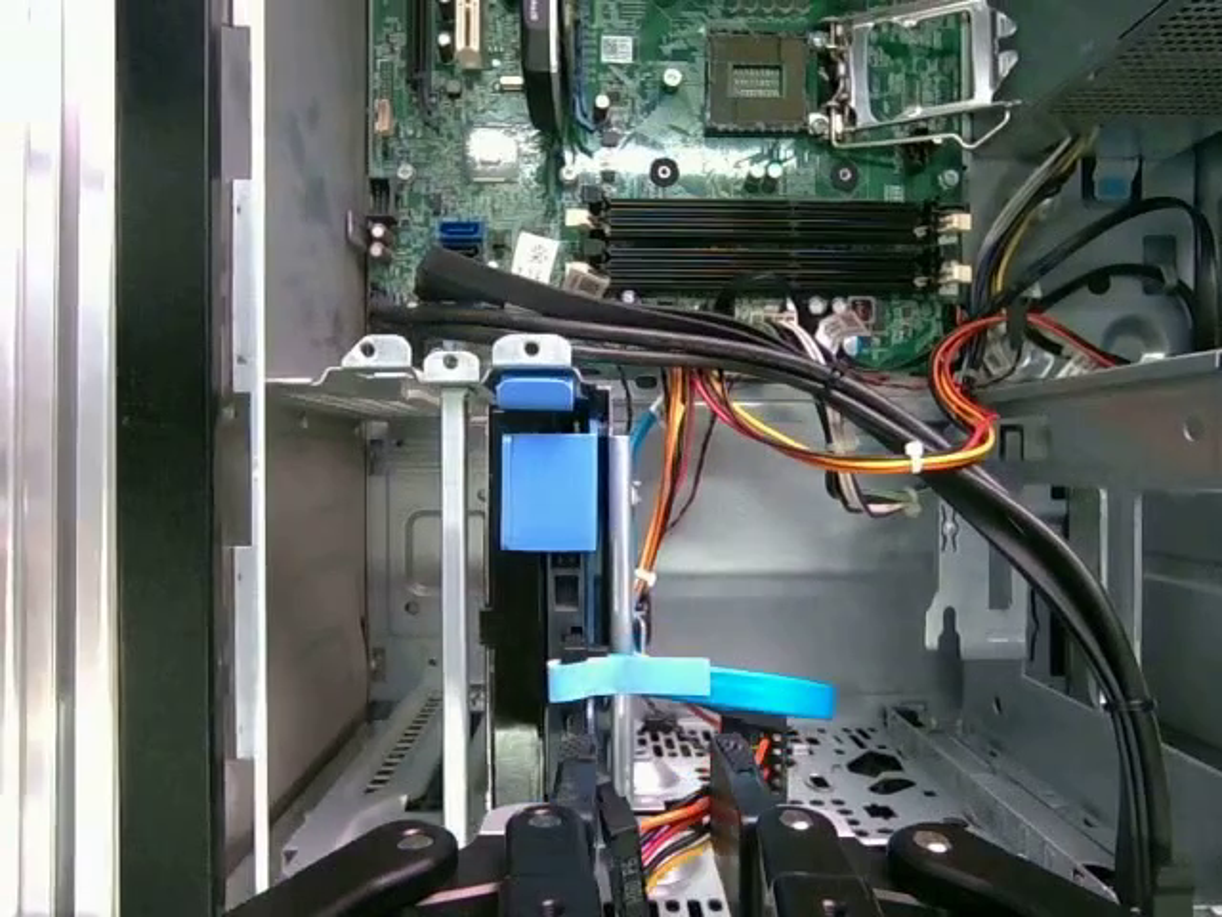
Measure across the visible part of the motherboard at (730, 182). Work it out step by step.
Real size ≈ 24.0 cm
Endpoints: (371, 178), (961, 185)
Size in the image = √((961 - 371)² + (185 - 178)²) = 590 px
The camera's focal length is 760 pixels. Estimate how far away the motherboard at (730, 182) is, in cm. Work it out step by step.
Depth = focal length × real size / size in the image = 760 × 24.0 / 590 = 30.9 cm
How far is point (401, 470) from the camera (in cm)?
32.0
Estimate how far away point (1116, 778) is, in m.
0.224
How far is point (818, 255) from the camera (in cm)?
30.4
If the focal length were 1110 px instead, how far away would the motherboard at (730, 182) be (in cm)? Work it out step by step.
Depth = focal length × real size / size in the image = 1110 × 24.0 / 590 = 45.2 cm
